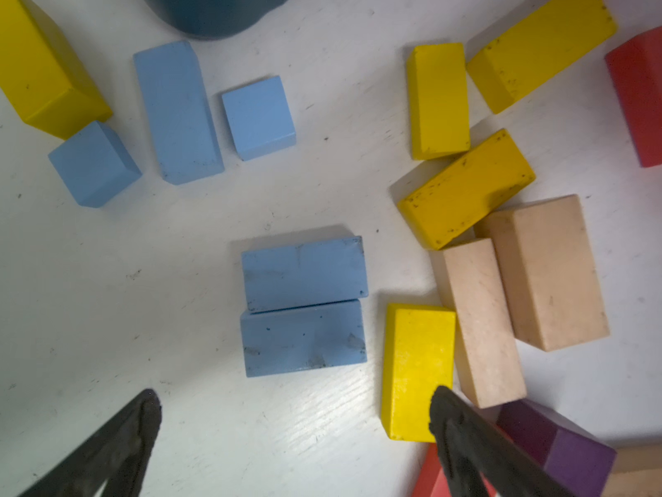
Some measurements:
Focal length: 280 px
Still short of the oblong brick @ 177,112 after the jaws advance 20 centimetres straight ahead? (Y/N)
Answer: N
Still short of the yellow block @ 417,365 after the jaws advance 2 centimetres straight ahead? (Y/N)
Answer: Y
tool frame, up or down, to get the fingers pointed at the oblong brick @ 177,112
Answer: Up
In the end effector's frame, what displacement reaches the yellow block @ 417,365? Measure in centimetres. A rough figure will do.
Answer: Right: 6 centimetres / down: 2 centimetres / forward: 3 centimetres
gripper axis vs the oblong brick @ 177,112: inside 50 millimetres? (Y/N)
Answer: N
